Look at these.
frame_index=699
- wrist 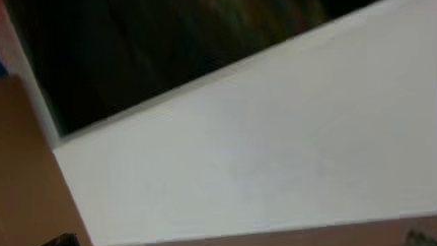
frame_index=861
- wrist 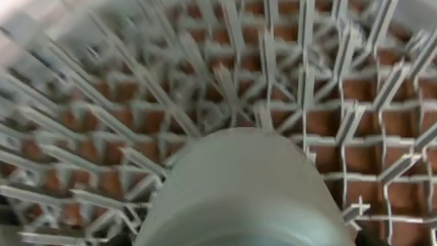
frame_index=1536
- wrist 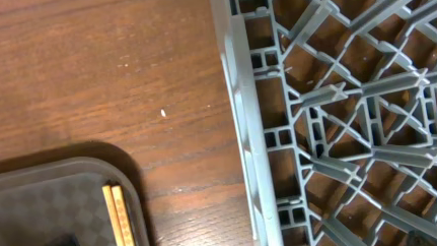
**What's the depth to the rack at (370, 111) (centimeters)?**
about 27.7 cm

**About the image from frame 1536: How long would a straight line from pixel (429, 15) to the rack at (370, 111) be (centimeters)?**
about 8.7 cm

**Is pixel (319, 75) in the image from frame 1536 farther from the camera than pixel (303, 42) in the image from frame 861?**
no

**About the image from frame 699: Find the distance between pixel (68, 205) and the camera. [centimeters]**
about 108.1 cm

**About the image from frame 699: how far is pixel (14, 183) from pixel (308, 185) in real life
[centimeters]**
about 83.9 cm

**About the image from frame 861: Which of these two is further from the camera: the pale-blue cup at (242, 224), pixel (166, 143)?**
pixel (166, 143)

